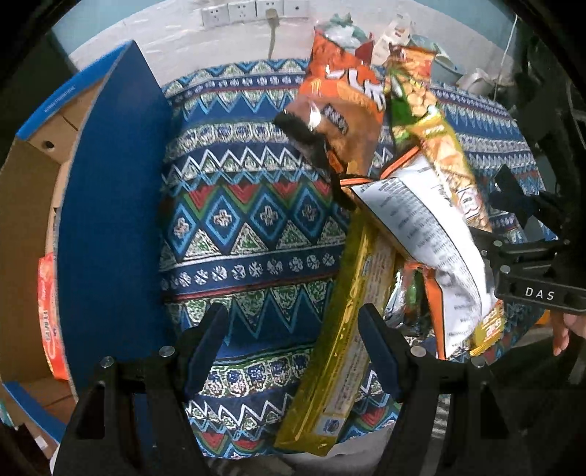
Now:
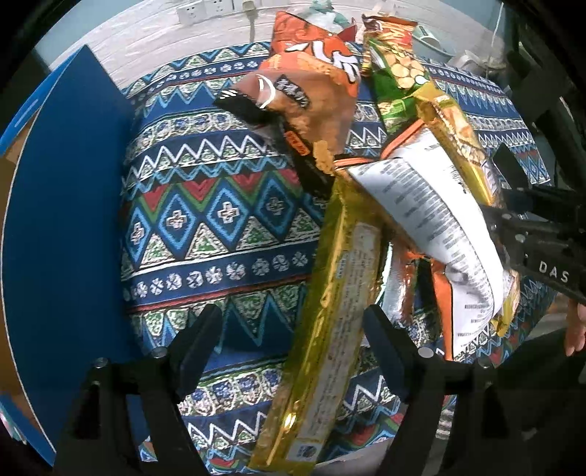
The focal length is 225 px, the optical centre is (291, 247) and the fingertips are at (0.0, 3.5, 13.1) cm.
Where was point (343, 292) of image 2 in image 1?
[367, 286]
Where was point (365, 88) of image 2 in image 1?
[385, 112]
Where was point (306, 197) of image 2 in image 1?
[334, 207]
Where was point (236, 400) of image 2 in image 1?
[267, 382]
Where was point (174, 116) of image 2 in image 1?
[216, 123]
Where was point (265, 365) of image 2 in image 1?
[295, 350]
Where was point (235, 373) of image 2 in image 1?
[269, 357]
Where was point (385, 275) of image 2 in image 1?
[398, 276]
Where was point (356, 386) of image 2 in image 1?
[370, 371]
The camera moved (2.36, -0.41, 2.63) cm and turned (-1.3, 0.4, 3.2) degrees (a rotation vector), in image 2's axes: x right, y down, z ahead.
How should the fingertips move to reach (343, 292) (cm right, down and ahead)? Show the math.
In image 1: (367, 286)
Lens distortion: too large to triangulate
Estimated depth ≈ 12.0 cm
Right of the camera = (x - centre x) × depth / focal length = (343 - 291) × 12.0 / 225 = 2.8 cm
Down from the camera = (y - centre y) × depth / focal length = (292 - 247) × 12.0 / 225 = 2.4 cm
From the fingertips = (right, down, depth) - fingertips = (2.8, 2.4, 12.0) - (0.0, 3.5, 13.1) = (2.8, -1.1, -1.1) cm
Would the fingertips close on that exact spot? maybe
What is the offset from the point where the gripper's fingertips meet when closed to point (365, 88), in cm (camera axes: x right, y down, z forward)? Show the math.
In image 1: (385, 112)
Lens distortion: too large to triangulate
Estimated depth ≈ 19.3 cm
Right of the camera ≈ 8.2 cm
Down from the camera ≈ -17.6 cm
From the fingertips = (right, down, depth) - fingertips = (8.2, -17.6, 19.3) - (0.0, 3.5, 13.1) = (8.2, -21.1, 6.2) cm
Would the fingertips close on that exact spot? no
